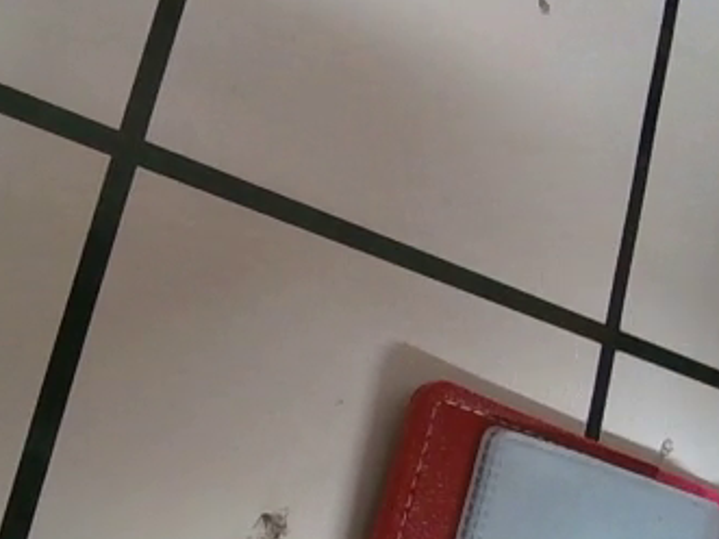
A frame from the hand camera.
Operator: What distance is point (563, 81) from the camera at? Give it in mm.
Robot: I'd estimate 168 mm.
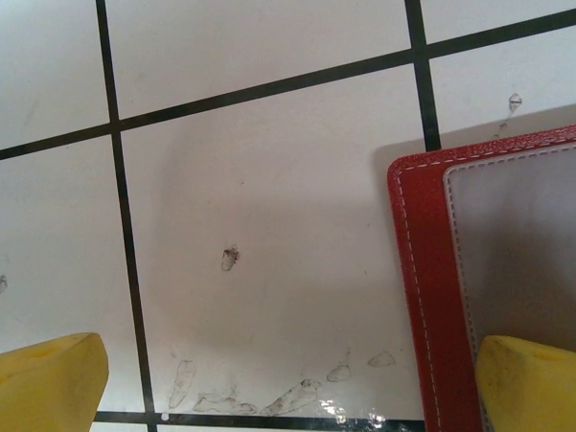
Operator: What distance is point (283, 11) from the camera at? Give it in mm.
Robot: I'd estimate 111 mm.
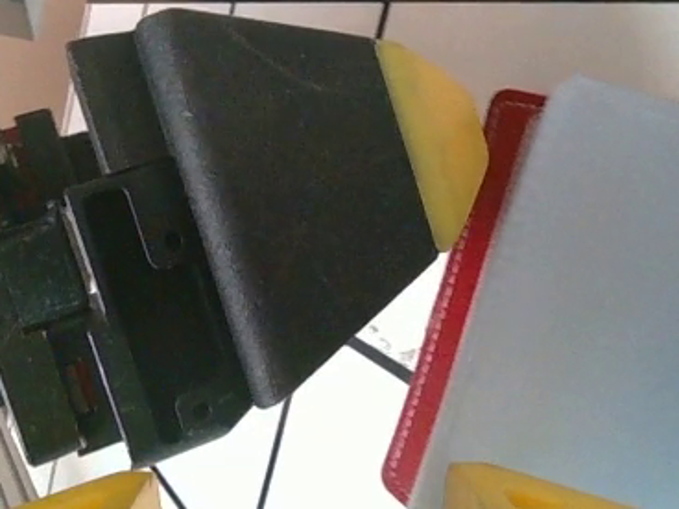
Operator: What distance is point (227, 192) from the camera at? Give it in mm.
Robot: I'd estimate 104 mm.
